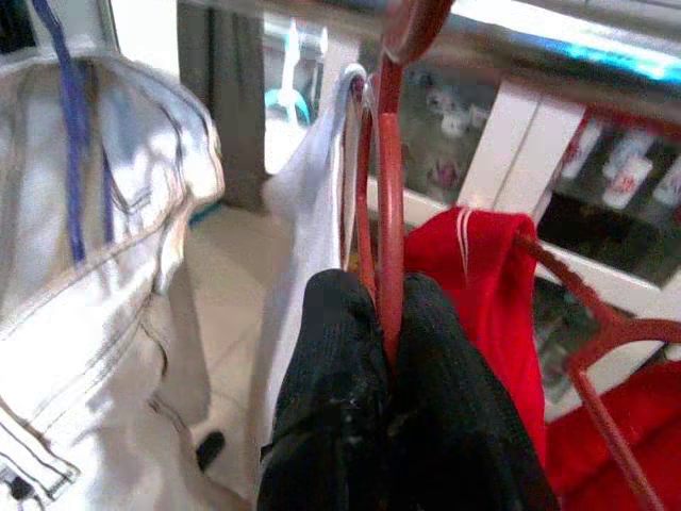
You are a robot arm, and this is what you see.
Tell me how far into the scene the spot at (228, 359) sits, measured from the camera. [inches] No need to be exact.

About 36 inches.

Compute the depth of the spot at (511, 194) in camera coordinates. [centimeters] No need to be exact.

About 75 centimeters.

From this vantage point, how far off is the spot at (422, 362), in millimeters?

About 66 millimeters.

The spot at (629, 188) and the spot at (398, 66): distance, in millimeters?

About 793 millimeters.

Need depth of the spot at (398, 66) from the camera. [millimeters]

About 81 millimeters.

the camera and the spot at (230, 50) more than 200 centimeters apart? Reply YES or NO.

NO.

